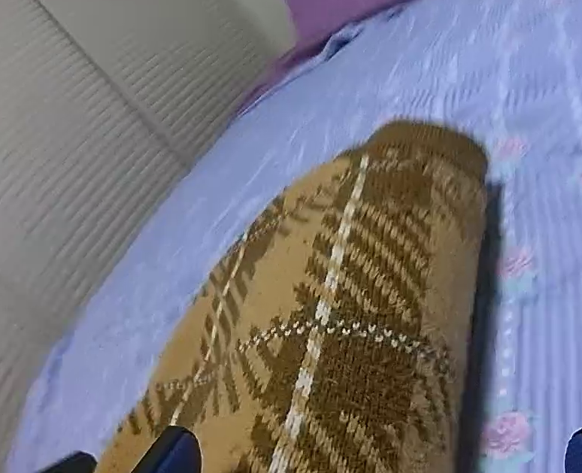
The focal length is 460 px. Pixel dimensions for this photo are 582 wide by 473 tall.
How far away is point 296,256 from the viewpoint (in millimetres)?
195

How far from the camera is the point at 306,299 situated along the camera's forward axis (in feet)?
0.56

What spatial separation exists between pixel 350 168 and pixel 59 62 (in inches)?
73.58

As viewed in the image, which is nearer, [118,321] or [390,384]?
[390,384]

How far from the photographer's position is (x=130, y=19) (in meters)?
1.90

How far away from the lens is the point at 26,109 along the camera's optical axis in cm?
152.6

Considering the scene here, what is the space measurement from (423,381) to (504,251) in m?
0.10

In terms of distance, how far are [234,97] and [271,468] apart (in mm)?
2246

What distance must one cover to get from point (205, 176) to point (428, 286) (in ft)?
2.75

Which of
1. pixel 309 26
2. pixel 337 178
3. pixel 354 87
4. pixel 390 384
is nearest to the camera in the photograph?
pixel 390 384

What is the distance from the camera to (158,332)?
500 millimetres

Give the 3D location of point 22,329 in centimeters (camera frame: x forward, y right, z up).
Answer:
(135.5, -92.4, -27.5)

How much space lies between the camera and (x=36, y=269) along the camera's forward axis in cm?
144.3

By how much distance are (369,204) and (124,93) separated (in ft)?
6.20

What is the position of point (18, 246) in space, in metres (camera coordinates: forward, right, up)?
(1.414, -0.958, -0.004)

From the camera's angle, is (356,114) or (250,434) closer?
(250,434)

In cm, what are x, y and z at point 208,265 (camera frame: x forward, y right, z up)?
(52.4, -9.4, -3.1)

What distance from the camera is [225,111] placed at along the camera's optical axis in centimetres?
216.4

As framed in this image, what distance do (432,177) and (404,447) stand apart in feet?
0.42

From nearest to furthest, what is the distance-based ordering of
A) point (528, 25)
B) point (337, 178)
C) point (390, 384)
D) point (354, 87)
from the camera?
1. point (390, 384)
2. point (337, 178)
3. point (528, 25)
4. point (354, 87)

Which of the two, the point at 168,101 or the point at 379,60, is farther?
the point at 168,101

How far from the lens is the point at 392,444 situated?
0.398 ft

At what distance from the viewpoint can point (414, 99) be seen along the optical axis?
16.59 inches
